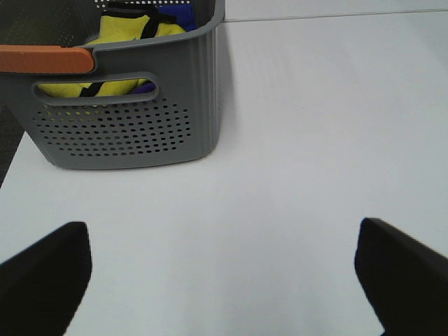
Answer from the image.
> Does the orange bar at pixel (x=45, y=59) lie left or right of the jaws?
Left
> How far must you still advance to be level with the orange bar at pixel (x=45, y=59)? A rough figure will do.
0.20 metres
